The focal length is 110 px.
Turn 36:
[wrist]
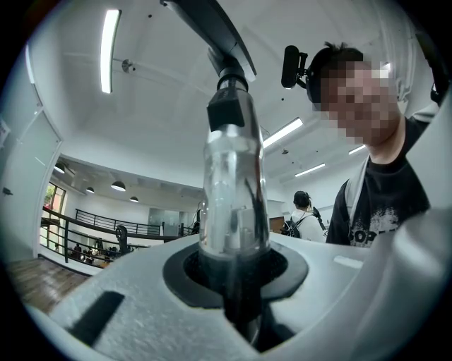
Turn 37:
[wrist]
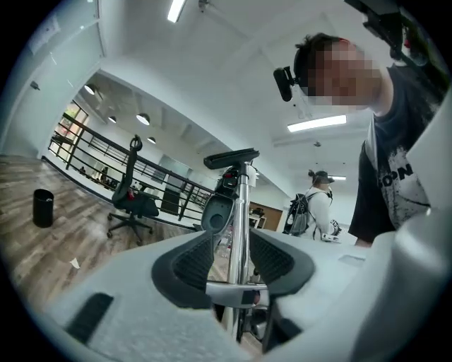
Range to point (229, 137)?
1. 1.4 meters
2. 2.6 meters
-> 2
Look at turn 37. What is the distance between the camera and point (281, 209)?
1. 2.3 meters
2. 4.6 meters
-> 2
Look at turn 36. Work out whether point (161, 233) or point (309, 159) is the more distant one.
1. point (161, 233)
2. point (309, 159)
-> 1
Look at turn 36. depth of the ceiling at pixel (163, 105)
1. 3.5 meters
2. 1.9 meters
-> 2
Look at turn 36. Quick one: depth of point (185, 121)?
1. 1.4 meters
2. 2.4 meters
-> 2
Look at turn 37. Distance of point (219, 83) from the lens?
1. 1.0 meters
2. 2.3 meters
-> 2
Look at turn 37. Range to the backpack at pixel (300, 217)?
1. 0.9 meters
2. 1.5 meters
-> 1
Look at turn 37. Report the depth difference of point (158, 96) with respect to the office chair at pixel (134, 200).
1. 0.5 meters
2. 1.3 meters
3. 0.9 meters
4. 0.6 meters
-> 4
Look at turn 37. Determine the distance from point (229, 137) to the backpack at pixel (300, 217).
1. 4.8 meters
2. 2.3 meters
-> 2
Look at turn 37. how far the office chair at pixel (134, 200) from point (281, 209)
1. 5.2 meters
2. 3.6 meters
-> 1
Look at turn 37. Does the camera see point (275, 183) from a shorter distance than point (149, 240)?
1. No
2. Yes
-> 1
